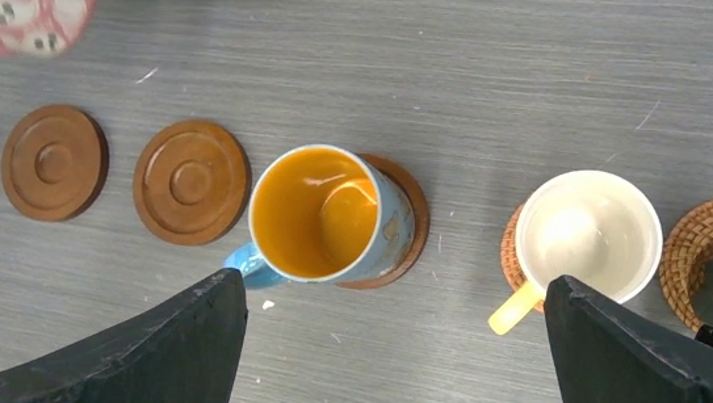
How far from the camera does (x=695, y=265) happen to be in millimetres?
379

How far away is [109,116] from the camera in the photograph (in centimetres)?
55.0

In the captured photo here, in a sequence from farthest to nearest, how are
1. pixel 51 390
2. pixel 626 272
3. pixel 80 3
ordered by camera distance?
pixel 80 3
pixel 626 272
pixel 51 390

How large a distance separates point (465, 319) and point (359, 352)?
0.090 metres

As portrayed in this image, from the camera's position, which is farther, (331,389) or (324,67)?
(324,67)

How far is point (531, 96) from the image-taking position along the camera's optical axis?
440 millimetres

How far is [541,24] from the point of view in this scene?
44.4 centimetres

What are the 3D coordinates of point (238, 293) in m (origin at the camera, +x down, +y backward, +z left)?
(0.023, -0.146, 0.029)

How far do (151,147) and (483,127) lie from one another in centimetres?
29.2

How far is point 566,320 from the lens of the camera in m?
0.126

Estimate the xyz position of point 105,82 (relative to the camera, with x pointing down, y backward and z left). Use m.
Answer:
(-0.112, -0.555, 0.233)

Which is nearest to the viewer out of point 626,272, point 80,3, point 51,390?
point 51,390

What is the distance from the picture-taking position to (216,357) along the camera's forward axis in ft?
0.420

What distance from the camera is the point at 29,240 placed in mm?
560

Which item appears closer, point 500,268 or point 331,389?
point 500,268

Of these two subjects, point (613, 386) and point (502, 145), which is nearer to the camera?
point (613, 386)

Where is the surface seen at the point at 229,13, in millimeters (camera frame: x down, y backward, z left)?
(-169, -526, 113)

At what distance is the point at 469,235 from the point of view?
0.442 meters

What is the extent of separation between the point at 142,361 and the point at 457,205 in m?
0.373

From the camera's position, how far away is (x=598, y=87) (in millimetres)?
426

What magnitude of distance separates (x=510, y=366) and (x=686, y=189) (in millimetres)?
186

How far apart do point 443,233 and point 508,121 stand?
10.3cm
